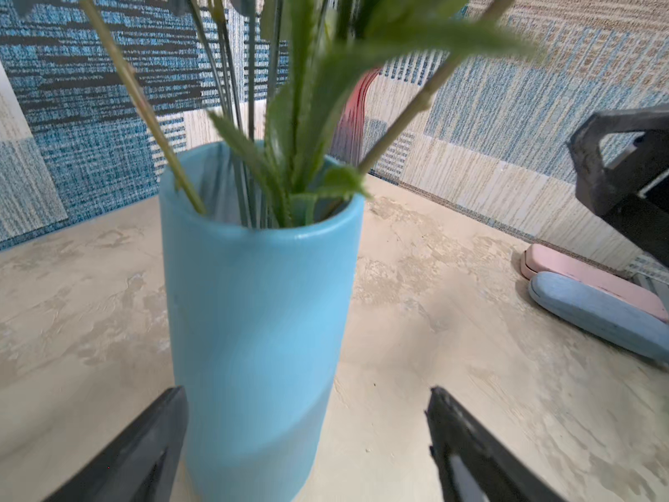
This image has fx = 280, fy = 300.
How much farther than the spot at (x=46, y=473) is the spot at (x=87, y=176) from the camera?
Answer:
196 millimetres farther.
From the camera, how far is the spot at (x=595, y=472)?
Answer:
The camera is 277 millimetres from the spot at (x=595, y=472).
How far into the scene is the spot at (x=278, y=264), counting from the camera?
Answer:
The camera is 77 millimetres from the spot at (x=278, y=264).
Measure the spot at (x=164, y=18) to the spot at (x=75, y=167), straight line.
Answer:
About 242 millimetres, straight-line.
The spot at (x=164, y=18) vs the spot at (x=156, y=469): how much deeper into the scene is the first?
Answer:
The spot at (x=164, y=18) is farther by 308 millimetres.
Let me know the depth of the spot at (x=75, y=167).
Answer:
I'd estimate 358 millimetres.
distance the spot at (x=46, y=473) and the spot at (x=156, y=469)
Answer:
They're about 209 millimetres apart.
